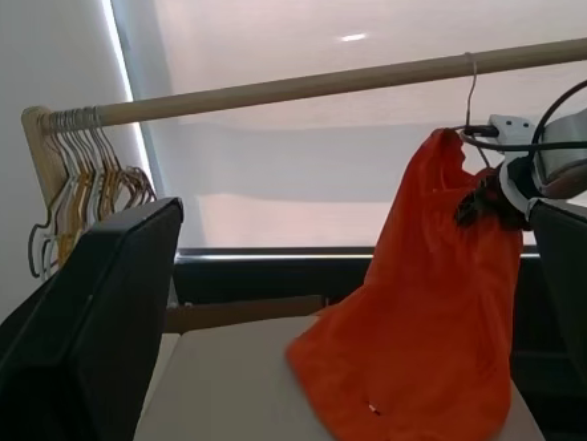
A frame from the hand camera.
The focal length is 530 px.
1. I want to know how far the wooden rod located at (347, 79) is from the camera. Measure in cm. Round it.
64 cm
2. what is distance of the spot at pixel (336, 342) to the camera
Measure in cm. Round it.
63 cm
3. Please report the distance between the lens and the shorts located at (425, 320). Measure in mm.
593 mm
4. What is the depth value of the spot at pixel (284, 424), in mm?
554 mm
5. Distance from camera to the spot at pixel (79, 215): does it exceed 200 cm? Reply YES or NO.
NO
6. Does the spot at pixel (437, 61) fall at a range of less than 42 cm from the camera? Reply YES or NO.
NO
